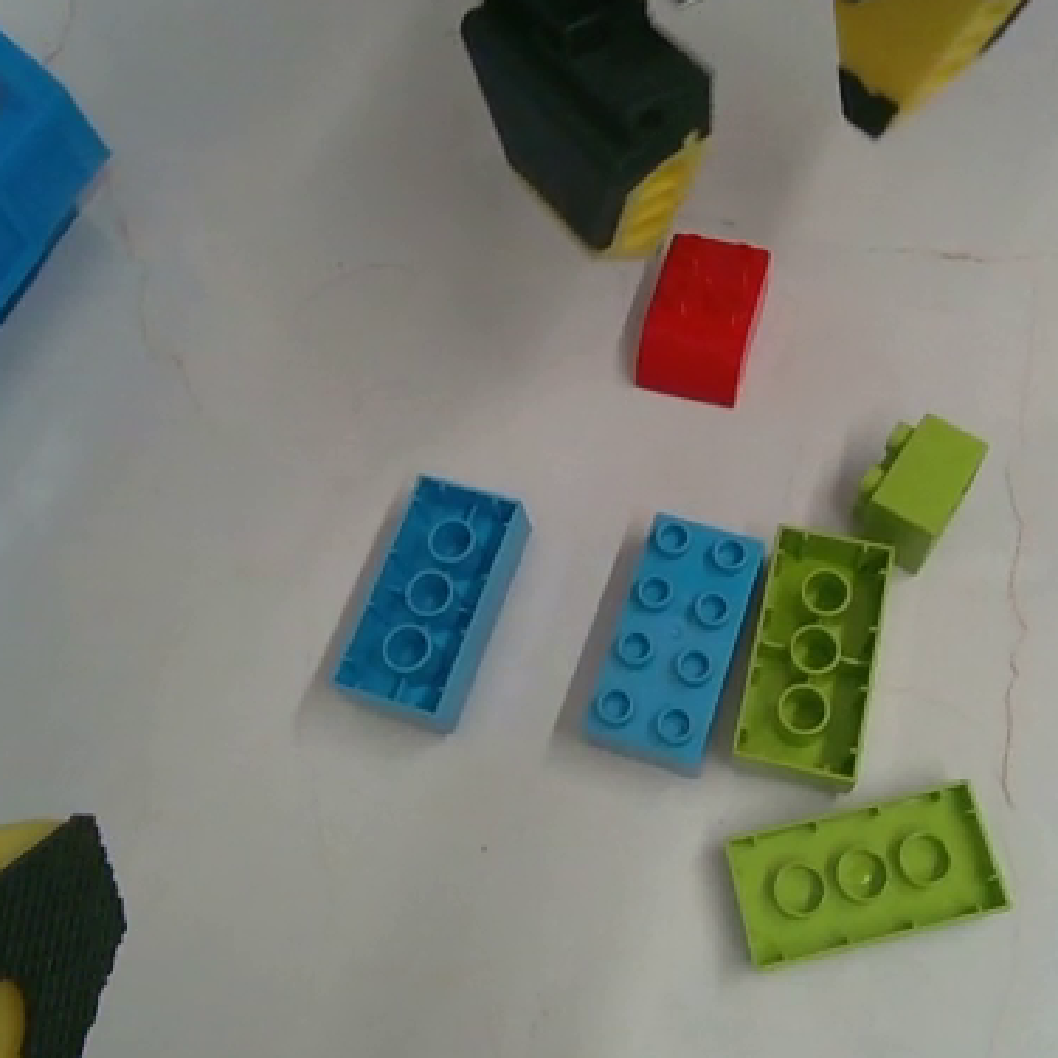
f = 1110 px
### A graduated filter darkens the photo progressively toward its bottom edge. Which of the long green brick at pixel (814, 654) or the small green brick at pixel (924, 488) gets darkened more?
the long green brick

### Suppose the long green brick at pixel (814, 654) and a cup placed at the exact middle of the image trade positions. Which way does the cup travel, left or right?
right

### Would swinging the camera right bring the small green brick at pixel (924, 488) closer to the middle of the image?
yes

